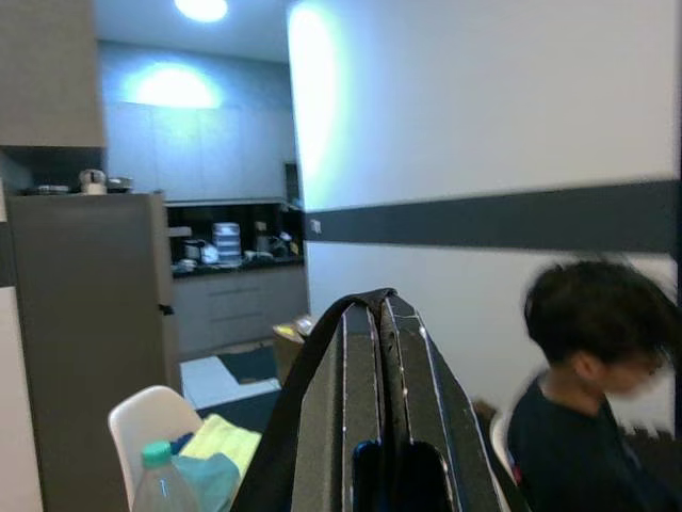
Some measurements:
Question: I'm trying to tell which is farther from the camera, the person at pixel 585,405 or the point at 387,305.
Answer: Looks like the person at pixel 585,405.

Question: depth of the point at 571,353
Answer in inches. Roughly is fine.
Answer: 26 inches or so.

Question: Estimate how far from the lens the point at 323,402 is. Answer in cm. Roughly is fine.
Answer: Depth: 7 centimetres.

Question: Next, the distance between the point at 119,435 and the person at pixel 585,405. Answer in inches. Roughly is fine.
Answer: Looks like 37 inches.

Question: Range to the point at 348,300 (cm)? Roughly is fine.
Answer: Depth: 11 centimetres.

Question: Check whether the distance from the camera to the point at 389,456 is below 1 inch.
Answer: No

